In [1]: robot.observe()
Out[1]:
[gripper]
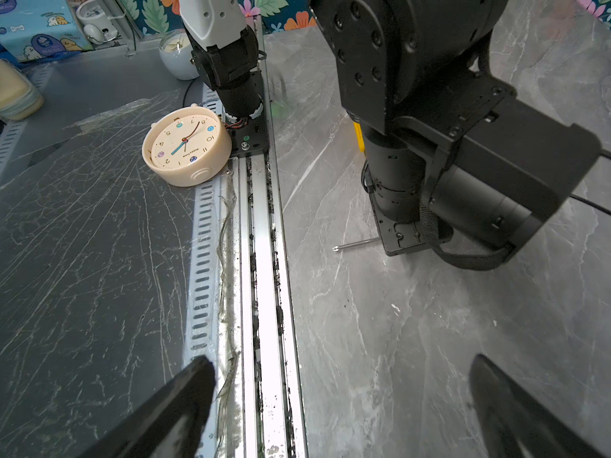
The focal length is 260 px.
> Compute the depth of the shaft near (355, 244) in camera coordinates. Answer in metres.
0.347 m
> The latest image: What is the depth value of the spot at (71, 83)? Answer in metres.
0.622 m
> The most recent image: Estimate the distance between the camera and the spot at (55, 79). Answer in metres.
0.638 m
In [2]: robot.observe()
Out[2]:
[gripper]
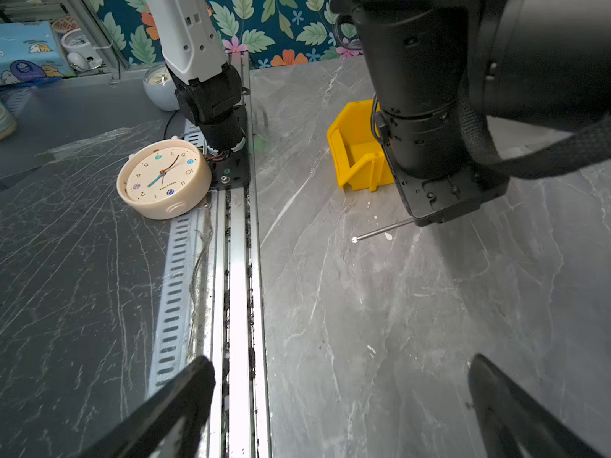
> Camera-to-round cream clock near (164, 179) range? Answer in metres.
0.428 m
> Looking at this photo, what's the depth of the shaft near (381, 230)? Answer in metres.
0.380 m
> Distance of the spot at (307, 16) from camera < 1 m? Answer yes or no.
Yes
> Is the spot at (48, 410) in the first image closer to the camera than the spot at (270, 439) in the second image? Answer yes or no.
No
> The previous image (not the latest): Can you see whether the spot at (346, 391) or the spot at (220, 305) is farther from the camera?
The spot at (220, 305)
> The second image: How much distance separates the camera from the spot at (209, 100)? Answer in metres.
0.377 m
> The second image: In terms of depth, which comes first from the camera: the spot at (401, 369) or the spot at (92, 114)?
The spot at (401, 369)
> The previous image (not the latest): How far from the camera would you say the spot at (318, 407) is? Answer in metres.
0.279 m
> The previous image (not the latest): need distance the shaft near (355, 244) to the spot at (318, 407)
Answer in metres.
0.181 m
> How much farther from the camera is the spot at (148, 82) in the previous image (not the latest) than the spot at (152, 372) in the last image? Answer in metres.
0.259 m
